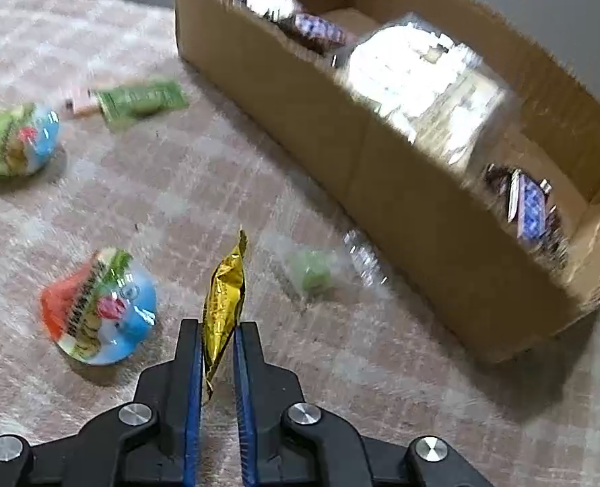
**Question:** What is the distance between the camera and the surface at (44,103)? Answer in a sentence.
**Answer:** Measured from the camera, the surface at (44,103) is 0.194 m away.

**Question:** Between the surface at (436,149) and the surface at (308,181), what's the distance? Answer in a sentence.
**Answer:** Going straight from the surface at (436,149) to the surface at (308,181) covers 0.062 m.

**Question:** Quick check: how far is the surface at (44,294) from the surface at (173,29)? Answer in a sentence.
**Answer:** As the crow flies, the surface at (44,294) to the surface at (173,29) is 0.209 m.

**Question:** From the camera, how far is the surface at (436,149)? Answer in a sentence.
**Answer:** Measured from the camera, the surface at (436,149) is 0.170 m away.

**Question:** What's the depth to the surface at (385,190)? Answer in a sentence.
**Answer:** The depth at the surface at (385,190) is 0.156 m.

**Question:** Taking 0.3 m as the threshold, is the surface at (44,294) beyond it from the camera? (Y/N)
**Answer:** N

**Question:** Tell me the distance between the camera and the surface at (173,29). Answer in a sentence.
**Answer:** The camera is separated from the surface at (173,29) by 0.252 m.

